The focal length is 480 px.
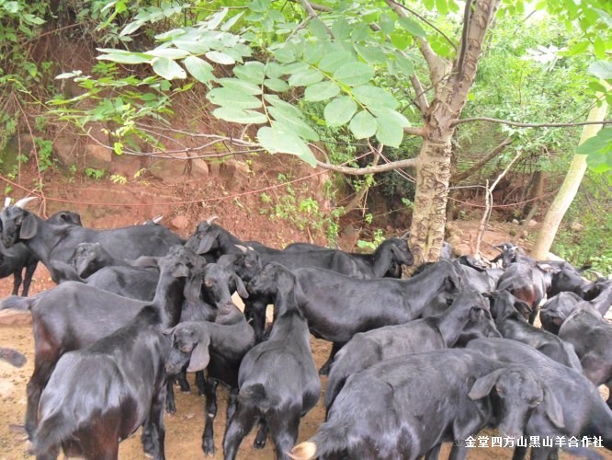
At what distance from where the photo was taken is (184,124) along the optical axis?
914 centimetres

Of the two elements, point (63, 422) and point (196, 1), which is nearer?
point (63, 422)

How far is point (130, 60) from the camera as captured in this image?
2184 millimetres

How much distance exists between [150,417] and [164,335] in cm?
62

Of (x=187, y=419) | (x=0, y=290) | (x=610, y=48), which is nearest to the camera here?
(x=610, y=48)

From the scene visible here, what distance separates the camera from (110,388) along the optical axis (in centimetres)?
310

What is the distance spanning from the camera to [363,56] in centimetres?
271

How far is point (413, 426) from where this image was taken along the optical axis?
3162mm

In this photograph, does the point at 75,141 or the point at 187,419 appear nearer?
the point at 187,419

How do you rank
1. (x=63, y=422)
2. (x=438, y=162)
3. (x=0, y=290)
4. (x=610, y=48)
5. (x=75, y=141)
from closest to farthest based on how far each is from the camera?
(x=63, y=422)
(x=610, y=48)
(x=438, y=162)
(x=0, y=290)
(x=75, y=141)

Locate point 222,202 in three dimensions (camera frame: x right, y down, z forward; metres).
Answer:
(-1.58, -0.52, 9.19)

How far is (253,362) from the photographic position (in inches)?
144

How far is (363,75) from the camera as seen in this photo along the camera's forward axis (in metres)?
2.20

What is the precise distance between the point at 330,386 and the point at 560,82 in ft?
27.6

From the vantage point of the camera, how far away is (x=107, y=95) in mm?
8422

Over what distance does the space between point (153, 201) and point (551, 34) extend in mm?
9089

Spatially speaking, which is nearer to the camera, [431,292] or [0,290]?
[431,292]

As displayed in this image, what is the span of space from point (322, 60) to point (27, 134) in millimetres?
7525

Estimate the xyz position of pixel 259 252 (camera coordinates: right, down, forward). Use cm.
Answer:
(-57, 28, 595)

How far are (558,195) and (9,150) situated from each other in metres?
10.5

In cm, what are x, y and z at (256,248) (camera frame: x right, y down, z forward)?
(-62, 24, 608)

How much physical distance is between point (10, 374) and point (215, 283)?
2144 millimetres

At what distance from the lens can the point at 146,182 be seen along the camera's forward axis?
8.63m
